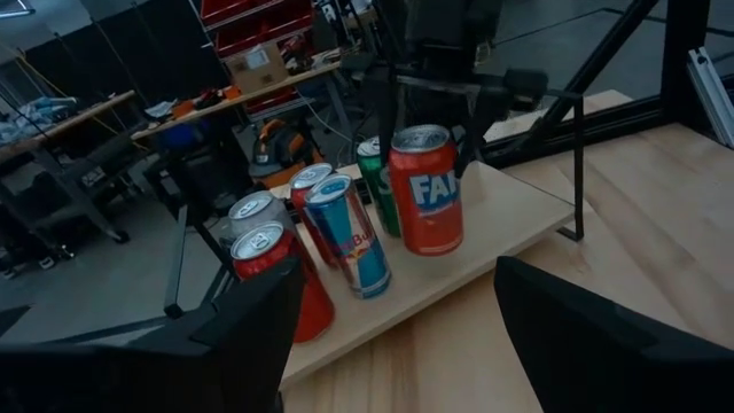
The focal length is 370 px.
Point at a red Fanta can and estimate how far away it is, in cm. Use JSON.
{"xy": [427, 196], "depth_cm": 33.7}
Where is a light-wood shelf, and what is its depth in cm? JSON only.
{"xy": [512, 218], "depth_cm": 45.1}
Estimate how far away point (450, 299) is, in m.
0.437
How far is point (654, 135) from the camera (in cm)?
57.1
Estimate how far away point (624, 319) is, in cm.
6.8
